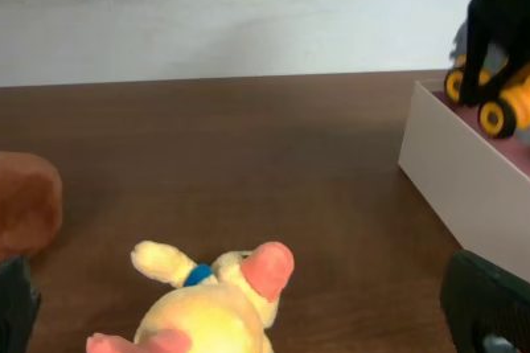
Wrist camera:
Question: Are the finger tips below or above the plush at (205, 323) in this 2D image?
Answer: Above

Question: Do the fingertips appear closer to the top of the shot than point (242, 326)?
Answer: Yes

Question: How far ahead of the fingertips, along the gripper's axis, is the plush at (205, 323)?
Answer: 70 mm

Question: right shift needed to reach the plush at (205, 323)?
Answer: No

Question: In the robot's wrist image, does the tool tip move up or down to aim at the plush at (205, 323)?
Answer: Down

